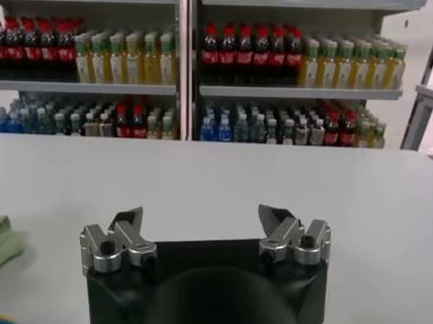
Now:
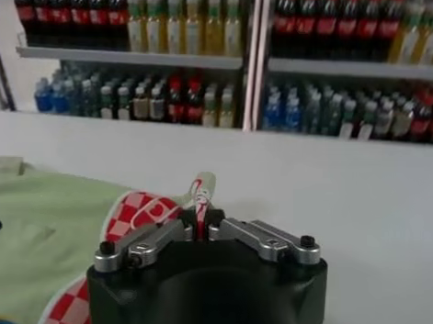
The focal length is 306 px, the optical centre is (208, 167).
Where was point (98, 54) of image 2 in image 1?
[50, 85]
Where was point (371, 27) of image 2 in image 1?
[280, 58]
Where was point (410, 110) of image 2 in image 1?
[321, 125]
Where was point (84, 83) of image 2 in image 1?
[38, 110]
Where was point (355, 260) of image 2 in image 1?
[154, 204]
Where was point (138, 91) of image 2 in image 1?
[88, 116]
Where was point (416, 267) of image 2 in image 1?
[188, 205]
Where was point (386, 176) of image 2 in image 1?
[209, 162]
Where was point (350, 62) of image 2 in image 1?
[266, 87]
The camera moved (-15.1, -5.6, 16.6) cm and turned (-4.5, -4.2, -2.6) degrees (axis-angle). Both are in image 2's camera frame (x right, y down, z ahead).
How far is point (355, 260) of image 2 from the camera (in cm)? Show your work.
Match in image 1: (154, 204)
Lens distortion: small
Corrected for the turn = (154, 204) rotated by (4.5, 4.2, 2.6) degrees = (176, 178)
Disparity in x = 176 - 355 = -179 px
Pixels from centre = 176 - 208 = -32 px
Depth = (focal length · move right - pixels from centre · move ahead) / disparity = (306 · (-15.1) - (-32) · 16.6) / (-179) = (-4620.6 - (-531.2)) / (-179) = -4089.4 / (-179) = 22.8 cm
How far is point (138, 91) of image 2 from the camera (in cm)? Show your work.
Match in image 1: (88, 116)
Lens distortion: small
Corrected for the turn = (88, 116) rotated by (4.5, 4.2, 2.6) degrees = (114, 88)
Disparity in x = 114 - 138 = -24 px
Pixels from centre = 114 - 208 = -94 px
Depth = (focal length · move right - pixels from centre · move ahead) / disparity = (306 · (-15.1) - (-94) · 16.6) / (-24) = (-4620.6 - (-1560.4)) / (-24) = -3060.2 / (-24) = 127.5 cm
